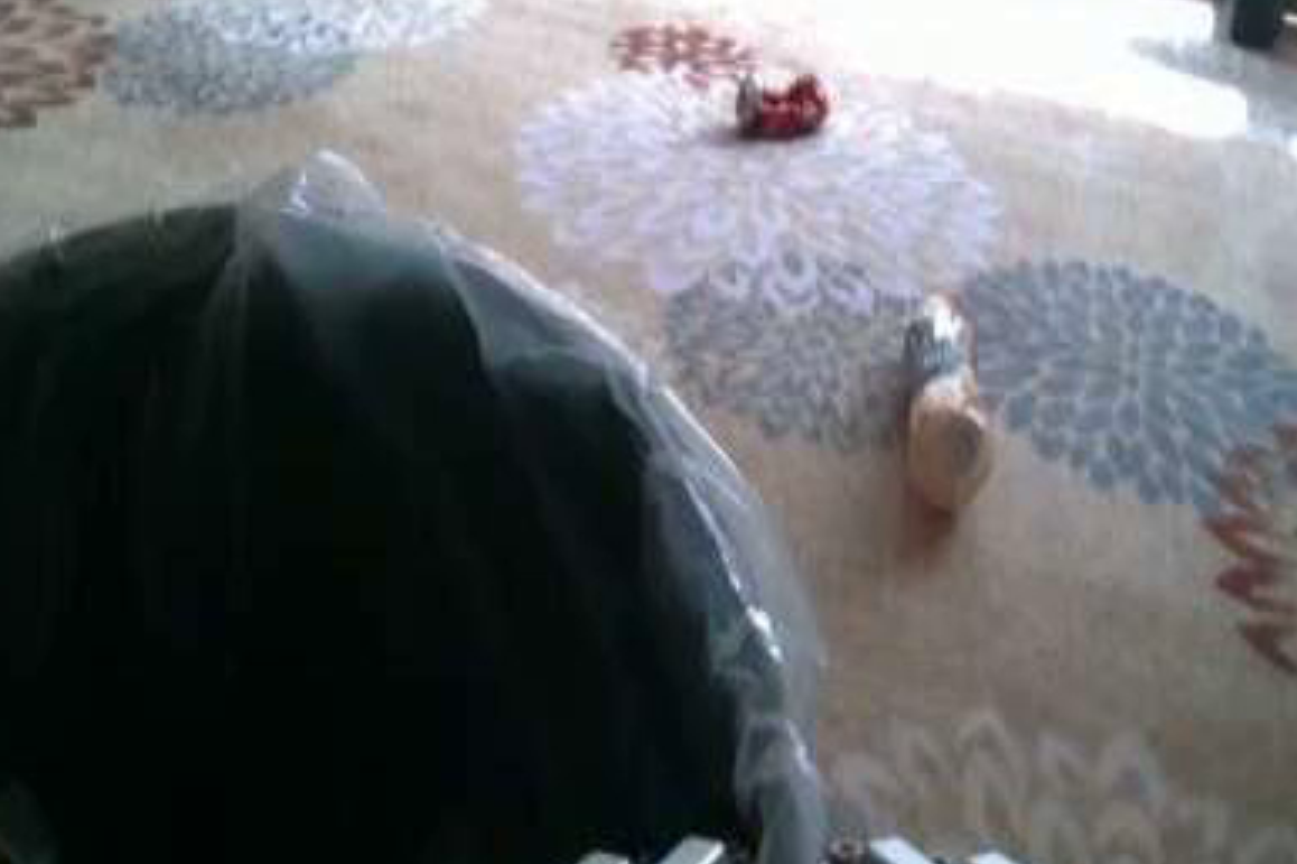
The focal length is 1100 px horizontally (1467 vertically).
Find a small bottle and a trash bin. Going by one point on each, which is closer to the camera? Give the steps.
Small bottle: at (952, 425), depth ≈ 84.5 cm
Trash bin: at (347, 593), depth ≈ 21.2 cm
Compare the depths: 21.2 < 84.5
Closer: trash bin
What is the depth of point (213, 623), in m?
0.22
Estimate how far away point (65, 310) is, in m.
0.20
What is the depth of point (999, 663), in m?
0.74
